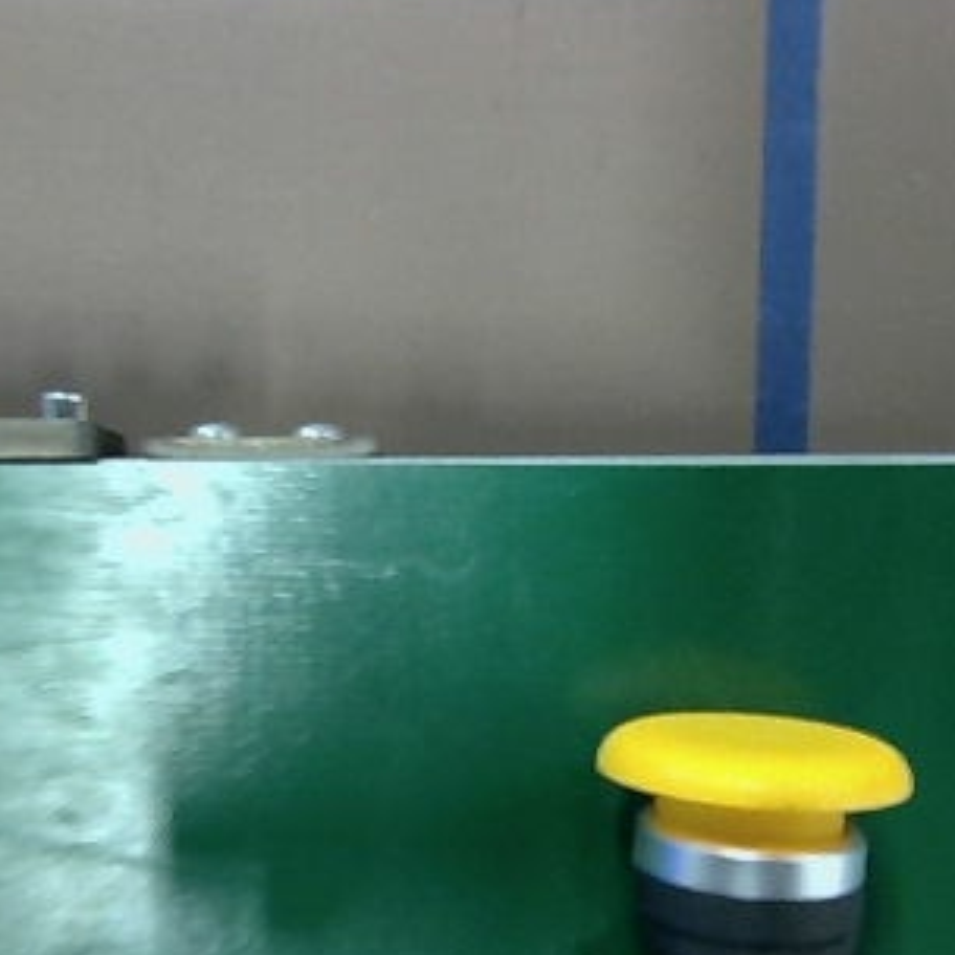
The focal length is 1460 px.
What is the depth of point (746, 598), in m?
0.21
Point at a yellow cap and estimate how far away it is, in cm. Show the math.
Location: (733, 780)
Edge pixels: (600, 772), (910, 789)
Size in the image = √((910 - 600)² + (789 - 772)²) = 310 px
Actual size ≈ 4.3 cm
Distance = focal length · actual size / size in the image = 1460 · 4.3 / 310 = 20.3 cm
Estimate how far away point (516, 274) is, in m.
0.27
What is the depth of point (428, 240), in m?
0.27
